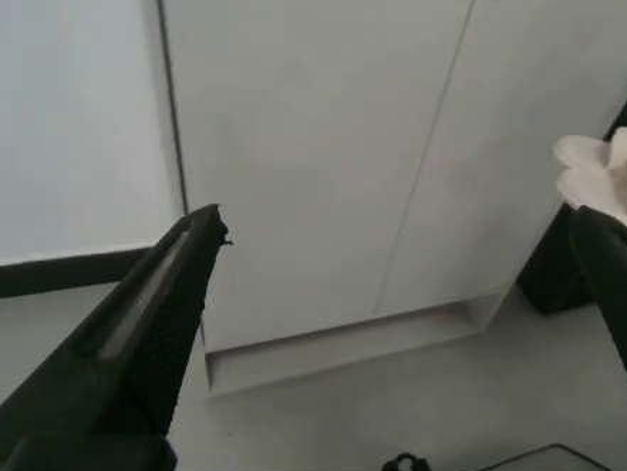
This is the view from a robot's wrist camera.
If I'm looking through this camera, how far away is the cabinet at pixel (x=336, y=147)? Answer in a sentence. The cabinet at pixel (x=336, y=147) appears at a camera distance of 37.4 cm.
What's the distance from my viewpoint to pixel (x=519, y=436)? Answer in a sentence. The camera's distance to pixel (x=519, y=436) comes out to 62.6 cm.
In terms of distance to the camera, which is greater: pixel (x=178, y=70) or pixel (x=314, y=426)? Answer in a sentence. Of pixel (x=178, y=70) and pixel (x=314, y=426), the more distant from the viewpoint is pixel (x=314, y=426).
